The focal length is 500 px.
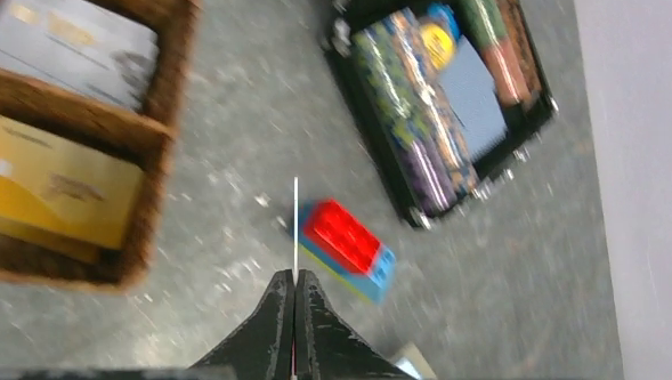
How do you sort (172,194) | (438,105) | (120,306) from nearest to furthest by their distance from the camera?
(120,306) < (172,194) < (438,105)

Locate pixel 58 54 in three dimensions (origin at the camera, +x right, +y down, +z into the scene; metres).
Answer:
(-0.167, -0.082, 0.290)

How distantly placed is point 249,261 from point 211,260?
0.032 meters

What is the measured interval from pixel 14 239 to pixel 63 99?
9.9 centimetres

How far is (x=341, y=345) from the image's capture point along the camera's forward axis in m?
0.088

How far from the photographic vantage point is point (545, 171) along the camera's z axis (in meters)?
0.686

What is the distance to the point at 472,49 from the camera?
56.2cm

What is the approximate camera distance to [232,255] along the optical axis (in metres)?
0.377

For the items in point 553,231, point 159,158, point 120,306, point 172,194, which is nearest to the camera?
point 159,158

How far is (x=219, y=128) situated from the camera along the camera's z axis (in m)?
0.384

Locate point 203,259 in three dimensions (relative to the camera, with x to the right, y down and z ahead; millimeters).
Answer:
(-99, 52, 362)

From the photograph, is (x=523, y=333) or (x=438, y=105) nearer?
(x=438, y=105)

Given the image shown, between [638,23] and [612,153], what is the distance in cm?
18.9

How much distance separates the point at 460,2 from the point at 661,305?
550 millimetres

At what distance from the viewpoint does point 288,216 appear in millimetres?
413

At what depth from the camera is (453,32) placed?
1.839ft

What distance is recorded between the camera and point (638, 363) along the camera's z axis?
785 millimetres

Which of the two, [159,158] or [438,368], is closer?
[159,158]

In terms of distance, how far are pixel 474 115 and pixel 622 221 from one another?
15.67 inches

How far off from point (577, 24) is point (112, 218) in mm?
756

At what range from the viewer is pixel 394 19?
0.464 metres

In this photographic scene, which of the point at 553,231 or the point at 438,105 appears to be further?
the point at 553,231

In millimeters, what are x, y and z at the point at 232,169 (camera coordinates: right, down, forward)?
(-82, -16, 386)
